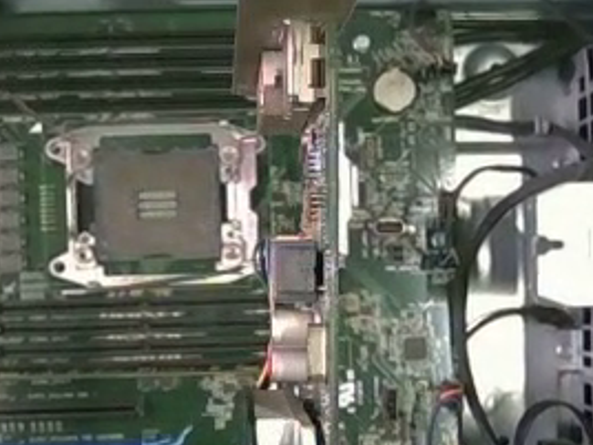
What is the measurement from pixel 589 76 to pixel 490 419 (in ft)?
0.560

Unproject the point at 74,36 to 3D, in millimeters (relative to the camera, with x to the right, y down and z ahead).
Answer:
(-105, -86, 415)

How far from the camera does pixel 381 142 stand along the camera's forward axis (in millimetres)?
425

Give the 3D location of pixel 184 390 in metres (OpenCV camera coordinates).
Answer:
(-0.053, 0.080, 0.407)

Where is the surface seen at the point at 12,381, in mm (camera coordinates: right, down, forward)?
(-134, 75, 400)

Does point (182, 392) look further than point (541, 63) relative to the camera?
No

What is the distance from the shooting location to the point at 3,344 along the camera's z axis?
15.75 inches

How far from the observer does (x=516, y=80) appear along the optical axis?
0.447 meters

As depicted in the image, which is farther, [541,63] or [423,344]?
[541,63]

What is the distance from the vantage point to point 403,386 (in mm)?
417

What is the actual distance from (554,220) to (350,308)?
0.111 meters

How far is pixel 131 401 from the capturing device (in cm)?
40.3

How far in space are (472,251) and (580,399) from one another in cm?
10.2

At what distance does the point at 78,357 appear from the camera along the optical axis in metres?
0.403

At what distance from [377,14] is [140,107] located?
0.121m

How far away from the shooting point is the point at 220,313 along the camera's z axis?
41.0cm

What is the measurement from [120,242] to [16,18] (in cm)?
11.5

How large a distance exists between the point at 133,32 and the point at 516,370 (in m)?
0.249

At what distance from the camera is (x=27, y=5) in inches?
16.12

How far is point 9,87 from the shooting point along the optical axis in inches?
16.13
